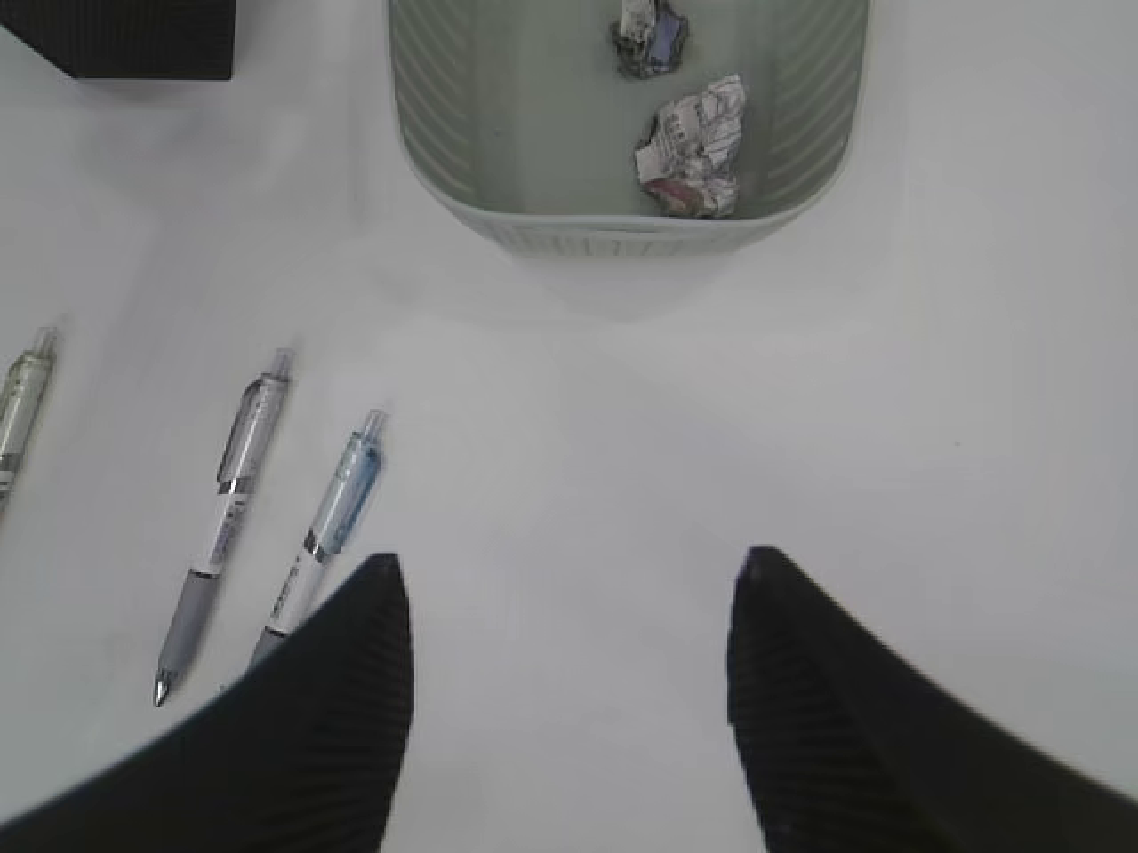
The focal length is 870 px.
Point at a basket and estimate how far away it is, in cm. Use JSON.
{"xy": [523, 125], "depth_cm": 37.6}
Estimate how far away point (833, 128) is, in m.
0.298
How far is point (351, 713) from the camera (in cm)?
9.1
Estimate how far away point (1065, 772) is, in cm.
7.0
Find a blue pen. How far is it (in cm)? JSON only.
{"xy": [358, 470], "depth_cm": 35.7}
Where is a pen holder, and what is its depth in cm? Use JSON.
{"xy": [148, 39], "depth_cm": 34.9}
